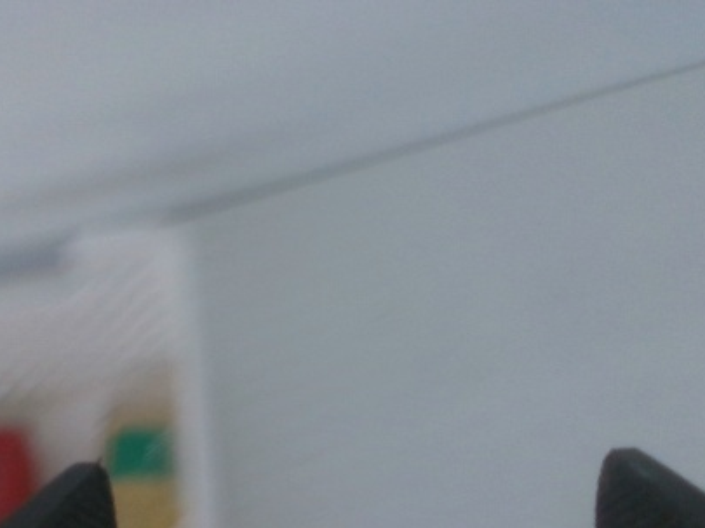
Should the gripper move to the right or to the left in order to pull away from the yellow tea bottle at x=141, y=521? Answer in JSON.
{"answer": "right"}
Quick one: down or up in the image to get the gripper clear of the yellow tea bottle at x=141, y=521? Answer in JSON.
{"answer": "up"}
